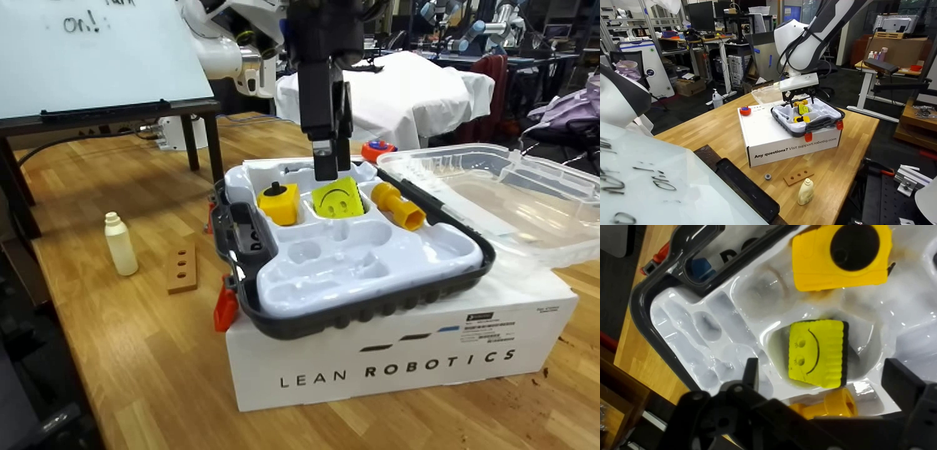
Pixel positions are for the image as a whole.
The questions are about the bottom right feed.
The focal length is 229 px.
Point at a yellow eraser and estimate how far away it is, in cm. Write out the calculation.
Location: (817, 353)
Opposite edges: (816, 385), (819, 319)
Apparent span = √((819 - 816)² + (385 - 319)²) = 66 px
Actual span ≈ 4.8 cm
Depth = focal length · actual span / apparent span = 229 · 4.8 / 66 = 16.7 cm
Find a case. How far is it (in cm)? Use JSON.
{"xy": [766, 296], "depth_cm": 18.0}
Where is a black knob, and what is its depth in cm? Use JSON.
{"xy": [844, 259], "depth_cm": 14.3}
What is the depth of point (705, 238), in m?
0.166
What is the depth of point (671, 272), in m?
0.189
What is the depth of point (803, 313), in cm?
16.9
